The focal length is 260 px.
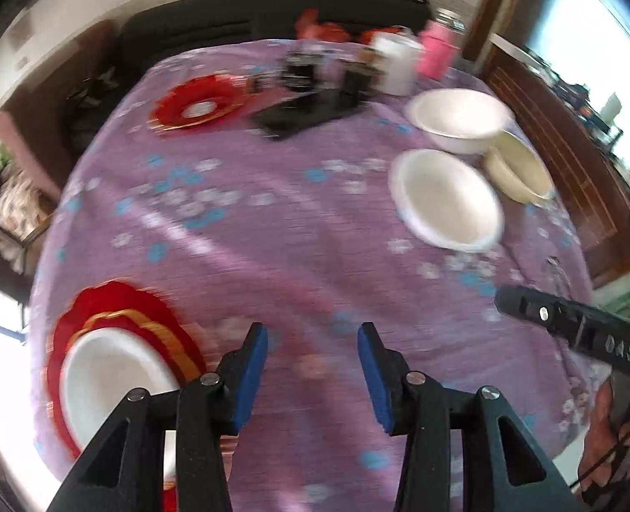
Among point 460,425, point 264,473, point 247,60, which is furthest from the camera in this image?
point 247,60

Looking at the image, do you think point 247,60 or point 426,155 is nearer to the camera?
point 426,155

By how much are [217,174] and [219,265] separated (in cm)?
11.5

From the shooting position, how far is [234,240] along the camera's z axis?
0.241m

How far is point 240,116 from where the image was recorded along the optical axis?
0.319m

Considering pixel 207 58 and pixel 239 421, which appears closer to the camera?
pixel 239 421

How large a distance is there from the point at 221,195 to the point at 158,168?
110 mm

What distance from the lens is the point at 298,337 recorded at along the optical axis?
208mm

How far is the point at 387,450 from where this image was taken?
0.167m

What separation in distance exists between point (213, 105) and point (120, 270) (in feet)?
0.925

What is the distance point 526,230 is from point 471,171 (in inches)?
5.66

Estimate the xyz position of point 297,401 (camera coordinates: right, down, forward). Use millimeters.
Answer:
(-14, 119, 186)

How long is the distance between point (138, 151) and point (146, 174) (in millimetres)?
60

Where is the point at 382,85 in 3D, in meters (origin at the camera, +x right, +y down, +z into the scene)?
(0.117, -0.298, 0.364)

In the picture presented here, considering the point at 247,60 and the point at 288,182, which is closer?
the point at 288,182

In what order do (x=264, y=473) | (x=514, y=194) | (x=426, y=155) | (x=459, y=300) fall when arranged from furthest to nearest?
(x=514, y=194) → (x=426, y=155) → (x=459, y=300) → (x=264, y=473)

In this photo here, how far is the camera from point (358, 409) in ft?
0.604

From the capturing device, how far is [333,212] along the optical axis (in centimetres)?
26.2

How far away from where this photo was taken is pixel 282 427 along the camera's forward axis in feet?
0.575

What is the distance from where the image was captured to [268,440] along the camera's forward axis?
0.554ft

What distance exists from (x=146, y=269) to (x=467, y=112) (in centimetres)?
49.0

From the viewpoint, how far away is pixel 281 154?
0.290 metres

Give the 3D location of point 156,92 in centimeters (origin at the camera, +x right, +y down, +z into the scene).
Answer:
(-30.8, -31.9, 35.2)
